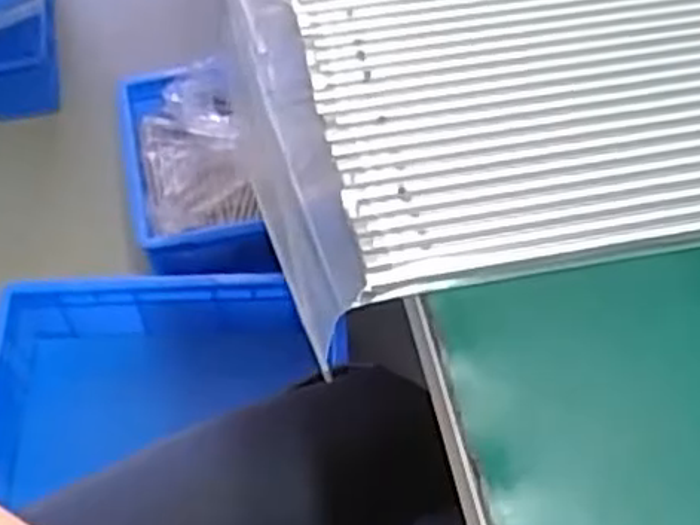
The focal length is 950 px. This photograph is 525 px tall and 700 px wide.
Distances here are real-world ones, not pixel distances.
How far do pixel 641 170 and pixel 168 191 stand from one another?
89.6 cm

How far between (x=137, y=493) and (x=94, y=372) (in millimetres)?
770

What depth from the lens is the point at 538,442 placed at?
0.316 m

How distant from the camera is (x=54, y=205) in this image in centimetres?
161.3

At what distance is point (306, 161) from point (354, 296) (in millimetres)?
69

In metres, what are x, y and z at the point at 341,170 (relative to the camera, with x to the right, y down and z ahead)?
(-0.004, -0.037, 0.379)

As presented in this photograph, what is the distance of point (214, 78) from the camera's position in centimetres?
125.7

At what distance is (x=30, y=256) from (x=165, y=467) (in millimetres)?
1172

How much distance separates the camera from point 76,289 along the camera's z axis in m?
1.126

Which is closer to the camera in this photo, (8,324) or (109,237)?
(8,324)

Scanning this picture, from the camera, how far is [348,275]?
0.352 meters

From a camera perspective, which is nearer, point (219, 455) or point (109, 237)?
point (219, 455)

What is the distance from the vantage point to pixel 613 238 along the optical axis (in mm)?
365

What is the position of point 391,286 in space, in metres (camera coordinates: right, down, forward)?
(0.015, 0.009, 0.348)

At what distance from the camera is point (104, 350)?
4.036ft

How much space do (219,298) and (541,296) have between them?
823mm

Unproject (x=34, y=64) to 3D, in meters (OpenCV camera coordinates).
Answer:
(-0.439, -0.275, 1.330)

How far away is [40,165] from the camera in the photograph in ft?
5.253

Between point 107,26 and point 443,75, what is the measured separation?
61.26 inches

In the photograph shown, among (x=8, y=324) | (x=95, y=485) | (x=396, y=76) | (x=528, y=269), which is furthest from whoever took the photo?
(x=8, y=324)

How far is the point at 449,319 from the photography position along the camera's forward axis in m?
0.346

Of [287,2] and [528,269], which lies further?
[287,2]

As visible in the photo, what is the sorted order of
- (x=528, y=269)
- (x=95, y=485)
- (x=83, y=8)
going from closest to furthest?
1. (x=528, y=269)
2. (x=95, y=485)
3. (x=83, y=8)
